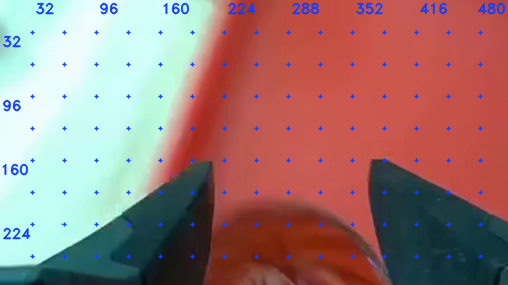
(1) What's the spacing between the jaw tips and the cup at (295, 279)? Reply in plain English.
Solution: 0.181 m from the fingertips.
